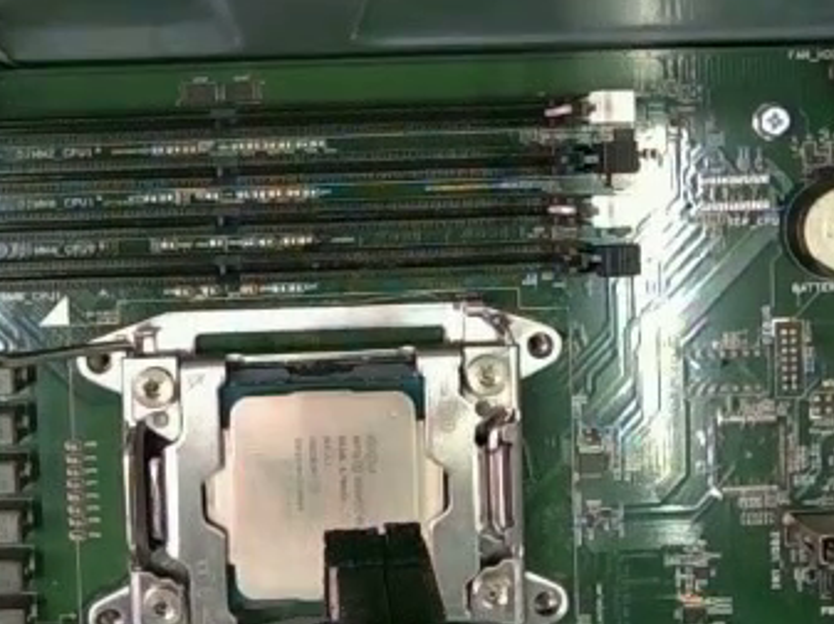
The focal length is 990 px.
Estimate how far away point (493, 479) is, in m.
0.204
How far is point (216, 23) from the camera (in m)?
0.172
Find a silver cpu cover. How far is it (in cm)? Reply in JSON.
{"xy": [387, 432], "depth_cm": 20.2}
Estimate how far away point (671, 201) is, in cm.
21.2
